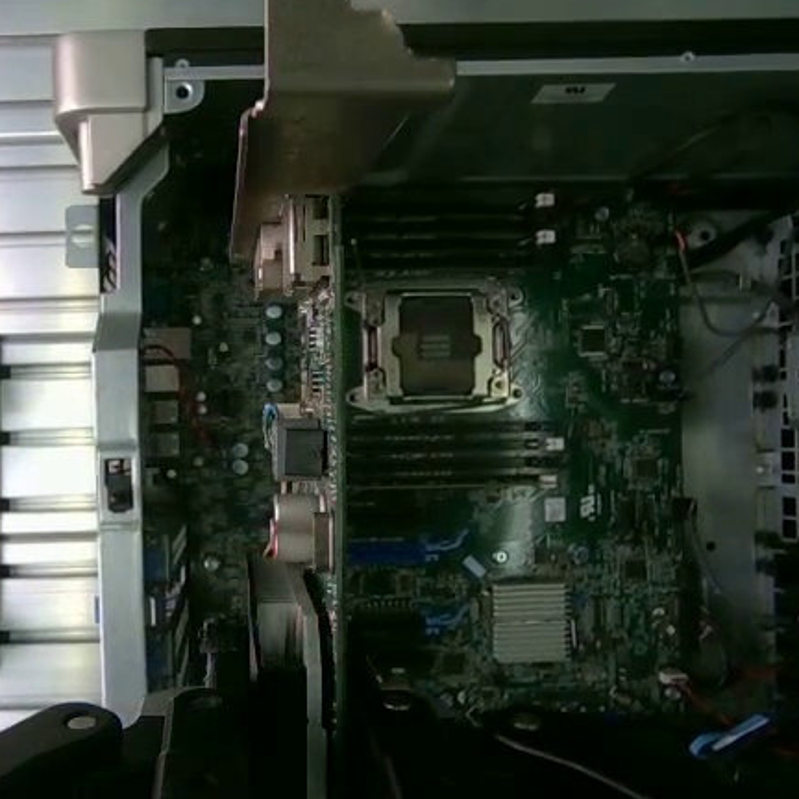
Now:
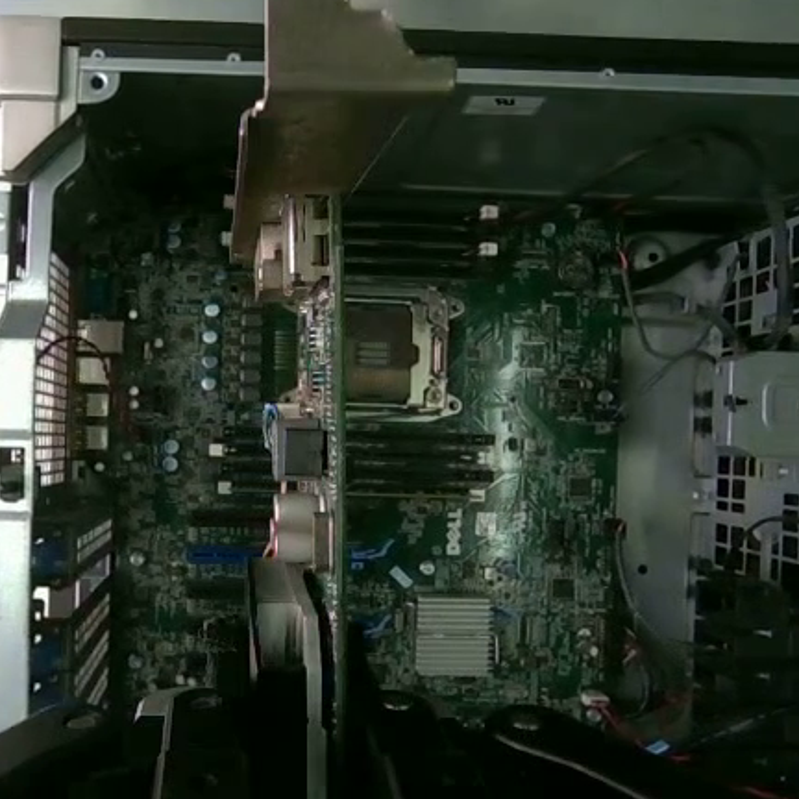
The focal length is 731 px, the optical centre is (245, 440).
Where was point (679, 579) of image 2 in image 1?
[748, 554]
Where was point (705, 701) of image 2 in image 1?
[792, 674]
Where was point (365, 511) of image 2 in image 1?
[434, 503]
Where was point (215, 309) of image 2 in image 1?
[277, 311]
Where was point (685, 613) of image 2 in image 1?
[761, 586]
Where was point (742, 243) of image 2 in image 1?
[796, 216]
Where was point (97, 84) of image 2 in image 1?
[182, 93]
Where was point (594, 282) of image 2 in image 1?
[650, 263]
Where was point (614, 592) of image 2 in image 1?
[686, 570]
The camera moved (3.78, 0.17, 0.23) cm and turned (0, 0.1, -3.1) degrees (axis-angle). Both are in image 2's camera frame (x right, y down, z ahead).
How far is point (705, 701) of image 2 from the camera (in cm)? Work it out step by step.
In image 1: (792, 674)
Lens distortion: too large to triangulate
Estimated depth ≈ 36.3 cm
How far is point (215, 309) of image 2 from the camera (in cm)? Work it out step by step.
In image 1: (277, 311)
Lens distortion: small
Corrected for the turn = (277, 311) rotated by (0, -0.1, 3.1) degrees = (283, 313)
Shift in x = 283 - 215 = 68 px
Pixels from centre = 283 - 245 = 38 px
Depth = (focal length * move right - pixels from centre * move ahead) / shift = (731 * 3.78 - 38 * 0.23) / 68 = (2763.18 - 8.74) / 68 = 2754.44 / 68 = 40.5 cm
